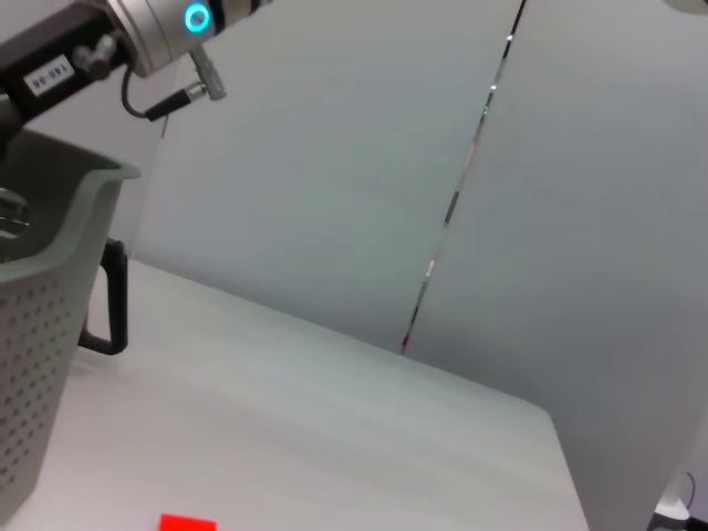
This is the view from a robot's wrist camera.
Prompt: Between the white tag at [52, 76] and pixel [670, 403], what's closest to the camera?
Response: the white tag at [52, 76]

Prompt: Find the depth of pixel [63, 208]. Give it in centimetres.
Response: 37.3 cm

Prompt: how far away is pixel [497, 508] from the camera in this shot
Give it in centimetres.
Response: 52.8 cm

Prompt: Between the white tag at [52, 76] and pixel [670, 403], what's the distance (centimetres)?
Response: 83.3 cm

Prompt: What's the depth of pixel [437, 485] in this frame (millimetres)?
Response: 534 mm

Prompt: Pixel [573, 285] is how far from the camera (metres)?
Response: 0.875 m

